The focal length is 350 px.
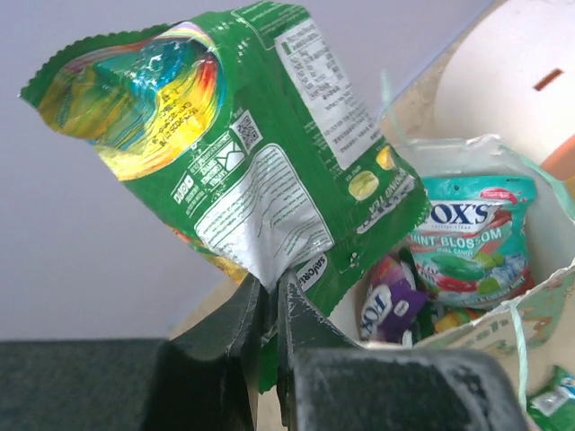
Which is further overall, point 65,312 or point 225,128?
point 65,312

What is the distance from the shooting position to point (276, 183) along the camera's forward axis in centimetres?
13.4

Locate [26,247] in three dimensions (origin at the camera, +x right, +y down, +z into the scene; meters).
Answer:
(-0.326, 0.035, 0.424)

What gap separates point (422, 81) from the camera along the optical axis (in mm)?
670

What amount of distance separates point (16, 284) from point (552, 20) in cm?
66.6

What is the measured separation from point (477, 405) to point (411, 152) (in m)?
0.327

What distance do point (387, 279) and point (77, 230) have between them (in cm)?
39.4

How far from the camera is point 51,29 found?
0.326 meters

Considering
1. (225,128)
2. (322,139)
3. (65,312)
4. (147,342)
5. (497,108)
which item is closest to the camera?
(147,342)

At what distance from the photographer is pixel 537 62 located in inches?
12.59

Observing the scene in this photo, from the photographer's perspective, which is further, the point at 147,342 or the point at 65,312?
the point at 65,312

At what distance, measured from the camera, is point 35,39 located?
0.323 metres

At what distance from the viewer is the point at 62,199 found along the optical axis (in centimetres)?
41.9

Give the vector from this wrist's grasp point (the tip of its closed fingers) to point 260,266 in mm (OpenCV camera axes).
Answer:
(-3, -8, -23)

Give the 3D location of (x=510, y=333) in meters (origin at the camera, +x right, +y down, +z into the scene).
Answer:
(0.183, 0.096, 0.289)

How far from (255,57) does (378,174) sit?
76 mm

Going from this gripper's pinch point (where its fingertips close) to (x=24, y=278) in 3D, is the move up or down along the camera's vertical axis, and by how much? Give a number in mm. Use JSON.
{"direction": "down", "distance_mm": 53}

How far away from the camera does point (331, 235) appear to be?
0.149 metres

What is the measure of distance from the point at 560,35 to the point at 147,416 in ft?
1.401

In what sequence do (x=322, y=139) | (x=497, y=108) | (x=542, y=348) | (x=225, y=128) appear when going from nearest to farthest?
(x=225, y=128) → (x=322, y=139) → (x=497, y=108) → (x=542, y=348)

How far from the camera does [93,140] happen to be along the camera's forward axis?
131 millimetres

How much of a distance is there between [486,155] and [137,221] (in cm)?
44.2

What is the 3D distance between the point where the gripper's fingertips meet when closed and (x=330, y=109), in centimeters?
7.5

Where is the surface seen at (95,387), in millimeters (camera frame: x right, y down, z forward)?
(-17, 15, 30)

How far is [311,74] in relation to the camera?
14.5 cm

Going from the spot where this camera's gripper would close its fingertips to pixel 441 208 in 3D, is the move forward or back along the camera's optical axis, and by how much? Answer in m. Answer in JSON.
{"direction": "forward", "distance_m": 0.196}

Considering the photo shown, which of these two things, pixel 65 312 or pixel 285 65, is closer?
pixel 285 65
